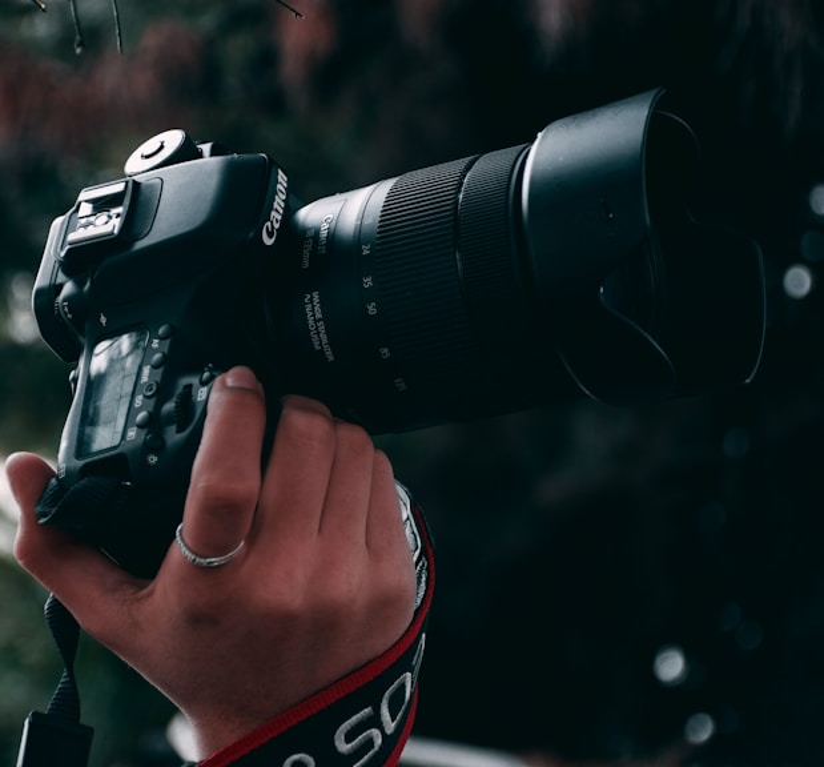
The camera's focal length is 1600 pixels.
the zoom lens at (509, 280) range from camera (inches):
18.1
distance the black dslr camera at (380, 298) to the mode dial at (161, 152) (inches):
3.4
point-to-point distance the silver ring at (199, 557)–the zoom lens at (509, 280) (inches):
4.7
